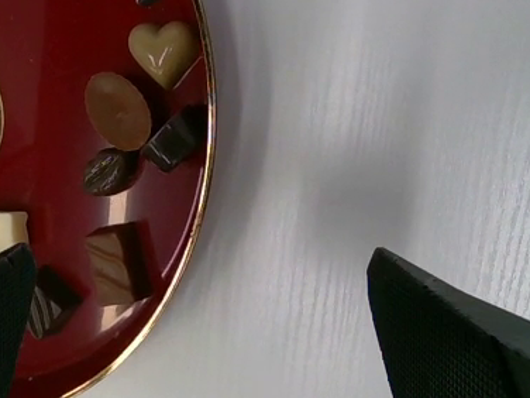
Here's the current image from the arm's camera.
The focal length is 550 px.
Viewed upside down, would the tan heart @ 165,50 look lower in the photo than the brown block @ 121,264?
Yes
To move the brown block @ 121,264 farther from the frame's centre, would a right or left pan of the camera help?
Right
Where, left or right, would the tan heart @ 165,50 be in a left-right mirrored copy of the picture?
Right
